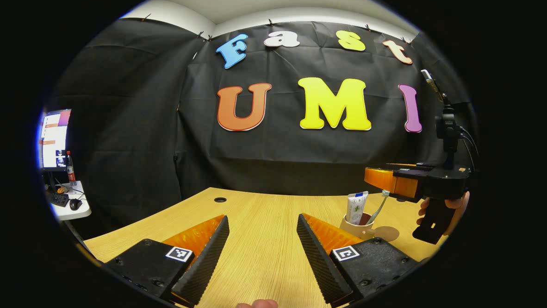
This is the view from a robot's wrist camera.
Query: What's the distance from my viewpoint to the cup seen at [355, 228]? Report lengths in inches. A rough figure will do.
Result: It's about 9 inches away.
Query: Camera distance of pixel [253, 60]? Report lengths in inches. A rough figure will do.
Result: 26 inches.
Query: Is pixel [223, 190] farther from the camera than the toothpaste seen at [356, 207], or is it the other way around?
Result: I think pixel [223, 190].
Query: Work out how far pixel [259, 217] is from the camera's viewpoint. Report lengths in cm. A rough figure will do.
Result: I'd estimate 40 centimeters.
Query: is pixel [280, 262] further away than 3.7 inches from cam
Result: Yes
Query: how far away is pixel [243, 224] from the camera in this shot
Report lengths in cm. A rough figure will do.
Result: Estimated at 36 centimeters.
